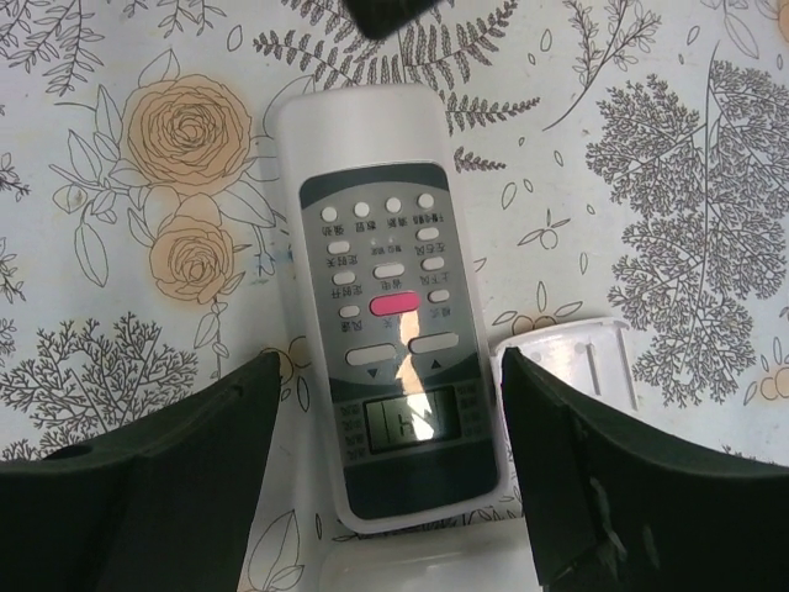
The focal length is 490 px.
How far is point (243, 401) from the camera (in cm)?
11.4
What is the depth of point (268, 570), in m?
0.149
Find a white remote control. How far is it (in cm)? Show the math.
Position in the image: (385, 271)
Endpoints: (354, 87), (428, 520)
Span in the image = sqrt((428 - 354)^2 + (520 - 87)^2) = 439 px
Real span: about 13.1 cm
Distance = focal length * real span / span in the image = 490 * 13.1 / 439 = 14.6 cm
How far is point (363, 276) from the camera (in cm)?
14.2
